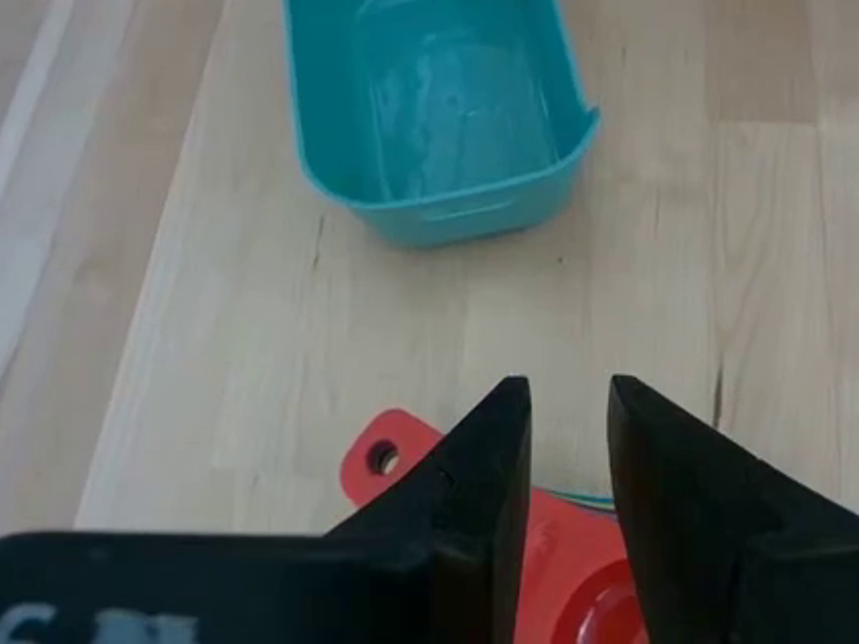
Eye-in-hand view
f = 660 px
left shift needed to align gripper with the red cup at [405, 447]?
Yes.

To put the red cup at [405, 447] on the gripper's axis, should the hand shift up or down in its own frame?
down

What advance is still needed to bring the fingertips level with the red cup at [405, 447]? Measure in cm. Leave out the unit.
6.6

